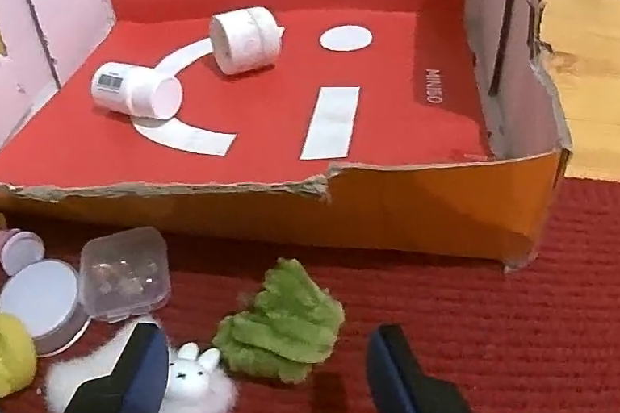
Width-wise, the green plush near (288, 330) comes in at 3.6 cm.
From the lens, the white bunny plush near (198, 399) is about 13.6 cm away.
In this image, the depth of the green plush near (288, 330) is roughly 14.2 cm.
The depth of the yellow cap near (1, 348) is 15.4 cm.
